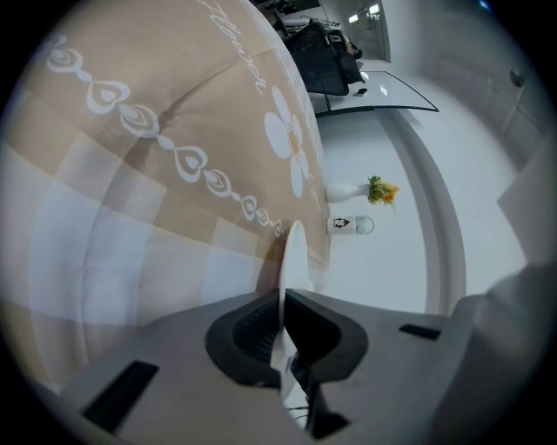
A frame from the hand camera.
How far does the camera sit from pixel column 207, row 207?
~6.3cm
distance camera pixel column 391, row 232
~60.9cm
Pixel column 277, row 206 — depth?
~13.7cm
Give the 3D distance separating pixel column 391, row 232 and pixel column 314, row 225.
~61.7cm
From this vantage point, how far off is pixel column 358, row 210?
~73.6cm
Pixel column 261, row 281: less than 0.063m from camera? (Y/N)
N
